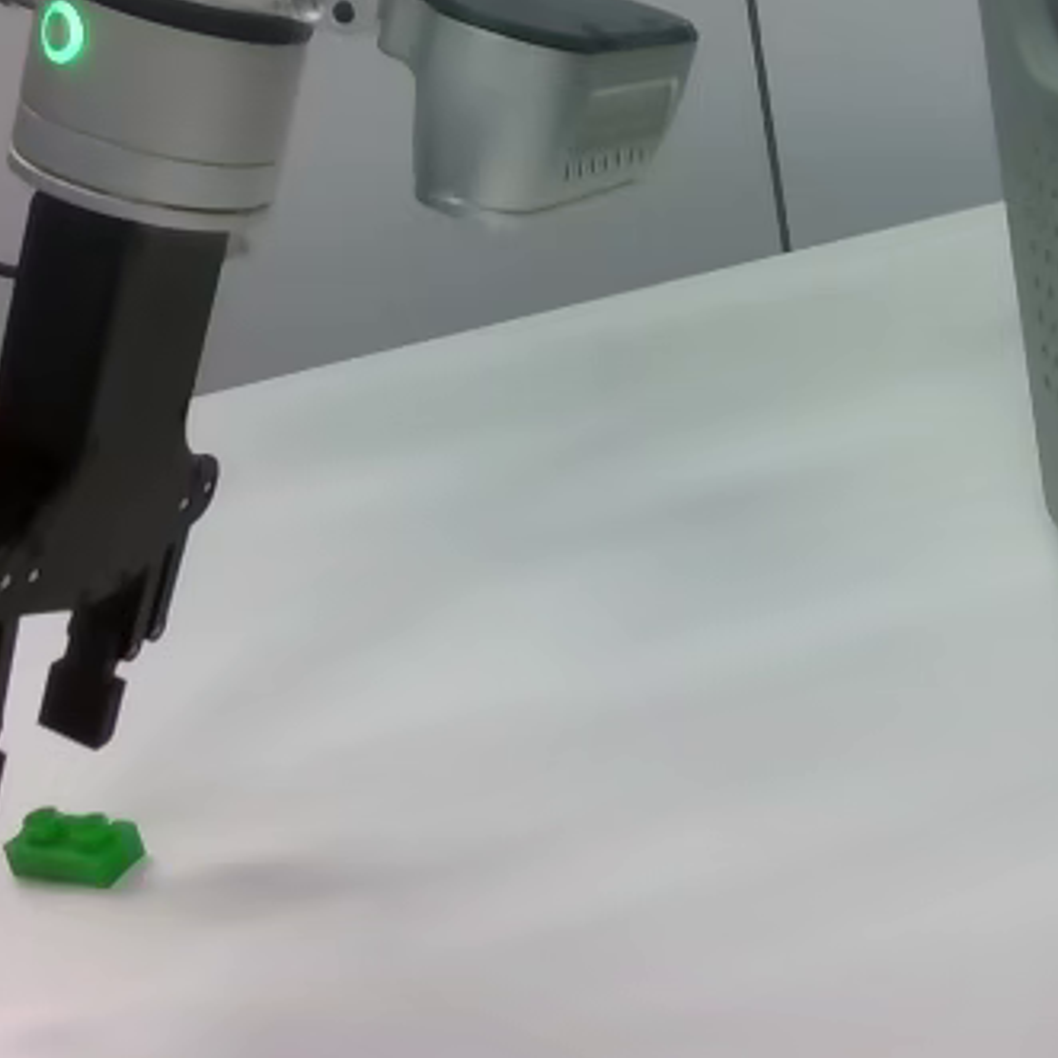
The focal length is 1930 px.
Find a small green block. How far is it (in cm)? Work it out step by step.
Position in the image: (68, 851)
Endpoints: (8, 841), (141, 857)
Size in pixels = √((141 − 8)² + (857 − 841)²) = 134 px
Real size ≈ 3.5 cm
Distance from the camera = focal length × real size ÷ size in pixels = 1930 × 3.5 ÷ 134 = 50.4 cm
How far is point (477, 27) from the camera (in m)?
0.420
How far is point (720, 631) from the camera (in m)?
0.568
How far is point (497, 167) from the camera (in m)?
0.432
